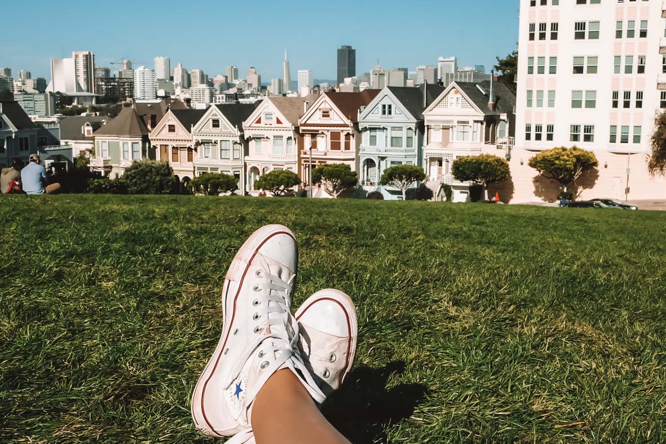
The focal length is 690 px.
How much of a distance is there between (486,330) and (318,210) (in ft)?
22.8

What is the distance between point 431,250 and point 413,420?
370cm

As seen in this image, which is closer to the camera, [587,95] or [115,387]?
[115,387]

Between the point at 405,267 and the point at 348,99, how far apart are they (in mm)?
49785

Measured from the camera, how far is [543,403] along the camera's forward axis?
298 centimetres

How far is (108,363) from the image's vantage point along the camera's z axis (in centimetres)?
308

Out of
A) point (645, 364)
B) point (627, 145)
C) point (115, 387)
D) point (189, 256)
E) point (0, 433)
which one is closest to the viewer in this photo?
point (0, 433)

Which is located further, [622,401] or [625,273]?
[625,273]

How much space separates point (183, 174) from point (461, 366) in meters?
57.8

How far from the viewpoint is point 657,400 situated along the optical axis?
3.04 metres

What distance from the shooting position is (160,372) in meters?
3.10

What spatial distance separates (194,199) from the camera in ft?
39.8

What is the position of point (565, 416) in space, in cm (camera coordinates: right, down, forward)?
(96, 80, 287)

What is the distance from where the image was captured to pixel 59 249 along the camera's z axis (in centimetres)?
502

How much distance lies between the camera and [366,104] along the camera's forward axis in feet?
178

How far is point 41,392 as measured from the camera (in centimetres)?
273

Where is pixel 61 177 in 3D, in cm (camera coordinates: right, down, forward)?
(-975, -160, 2434)

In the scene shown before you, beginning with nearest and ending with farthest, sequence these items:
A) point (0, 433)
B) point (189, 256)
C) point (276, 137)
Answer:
point (0, 433), point (189, 256), point (276, 137)

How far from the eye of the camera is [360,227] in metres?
7.89

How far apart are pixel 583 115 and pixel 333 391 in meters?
47.8

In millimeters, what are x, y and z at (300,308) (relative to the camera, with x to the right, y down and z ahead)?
(-144, 388, 3058)

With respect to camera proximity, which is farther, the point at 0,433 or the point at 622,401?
the point at 622,401

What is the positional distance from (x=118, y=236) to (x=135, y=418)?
10.9 ft
